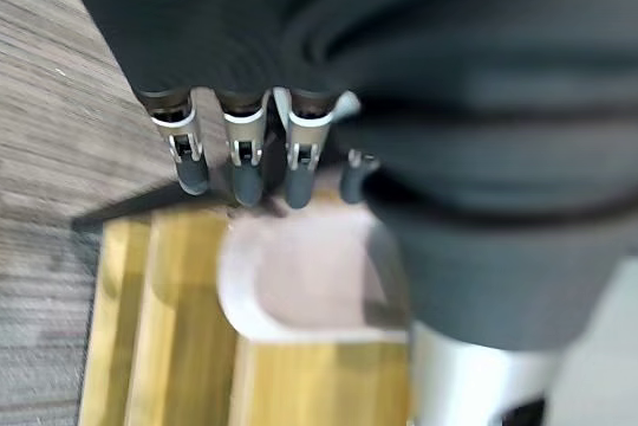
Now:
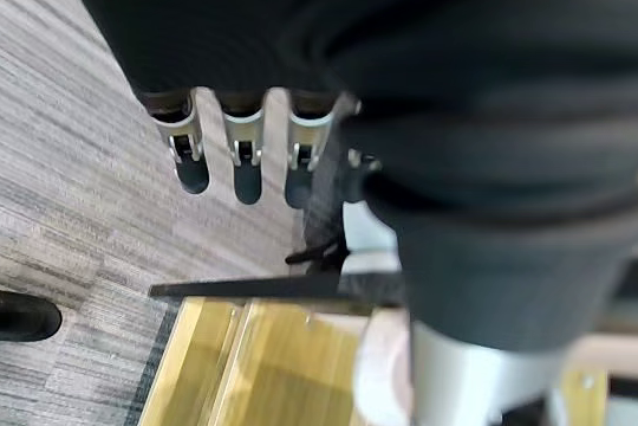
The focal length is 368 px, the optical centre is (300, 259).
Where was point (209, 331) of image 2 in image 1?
[140, 254]
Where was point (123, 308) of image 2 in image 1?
[44, 248]
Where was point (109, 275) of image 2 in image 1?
[15, 214]
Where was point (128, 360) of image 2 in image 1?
[67, 301]
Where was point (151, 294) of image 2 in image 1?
[73, 226]
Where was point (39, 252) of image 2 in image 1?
out of view
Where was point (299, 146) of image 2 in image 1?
on the gripper
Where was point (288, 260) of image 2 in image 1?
hidden
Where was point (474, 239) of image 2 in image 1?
on the gripper
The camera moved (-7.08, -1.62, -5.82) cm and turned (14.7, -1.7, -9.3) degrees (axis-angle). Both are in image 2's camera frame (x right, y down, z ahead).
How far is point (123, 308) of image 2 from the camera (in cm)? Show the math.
Match in image 1: (44, 248)
Lens distortion: small
Corrected for the turn = (44, 248) rotated by (-14.7, 1.7, 9.3) degrees = (55, 302)
Parallax in x = 55 - 123 = -68 px
Pixels from centre = 55 - 300 = -245 px
Depth = (focal length × move right - pixels from centre × move ahead) / parallax = (368 × (-7.08) - (-245) × (-5.82)) / (-68) = (-2605.44 - 1425.9) / (-68) = -4031.34 / (-68) = 59.3 cm
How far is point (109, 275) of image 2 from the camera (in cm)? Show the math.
Match in image 1: (15, 214)
Lens distortion: small
Corrected for the turn = (15, 214) rotated by (-14.7, 1.7, 9.3) degrees = (39, 265)
Parallax in x = 39 - 109 = -70 px
Pixels from centre = 39 - 300 = -261 px
Depth = (focal length × move right - pixels from centre × move ahead) / parallax = (368 × (-7.08) - (-261) × (-5.82)) / (-70) = (-2605.44 - 1519.02) / (-70) = -4124.46 / (-70) = 58.9 cm
